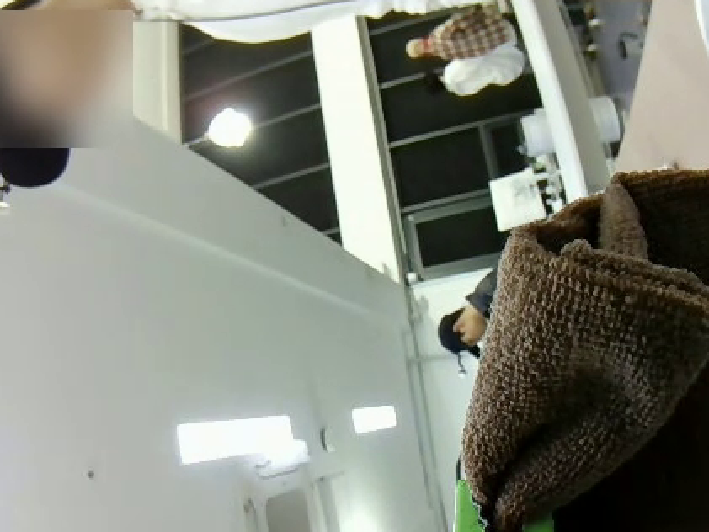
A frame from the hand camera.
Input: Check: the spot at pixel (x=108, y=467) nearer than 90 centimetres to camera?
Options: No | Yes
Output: No
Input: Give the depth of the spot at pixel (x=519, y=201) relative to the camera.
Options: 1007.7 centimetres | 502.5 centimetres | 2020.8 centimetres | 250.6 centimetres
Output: 502.5 centimetres
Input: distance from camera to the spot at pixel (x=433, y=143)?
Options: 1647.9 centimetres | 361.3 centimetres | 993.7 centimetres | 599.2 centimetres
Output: 599.2 centimetres
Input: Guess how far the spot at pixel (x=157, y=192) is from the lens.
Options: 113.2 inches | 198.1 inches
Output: 113.2 inches
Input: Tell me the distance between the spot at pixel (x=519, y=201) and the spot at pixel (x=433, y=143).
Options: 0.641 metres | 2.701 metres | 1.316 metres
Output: 1.316 metres
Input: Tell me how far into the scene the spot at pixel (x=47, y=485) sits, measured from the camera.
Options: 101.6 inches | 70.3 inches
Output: 70.3 inches
